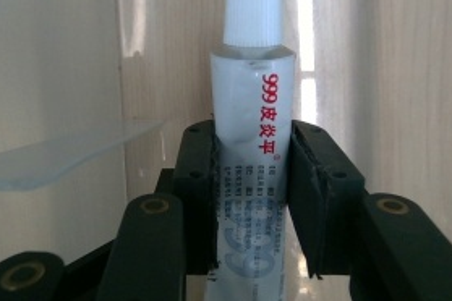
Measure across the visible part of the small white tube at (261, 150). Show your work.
Real span ≈ 1.8 cm
Endpoints: (221, 149), (287, 151)
Apparent span = √((287 - 221)² + (151 - 149)²) = 66 px
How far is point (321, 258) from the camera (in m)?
0.077
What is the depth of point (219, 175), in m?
0.094
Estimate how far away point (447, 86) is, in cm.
13.2
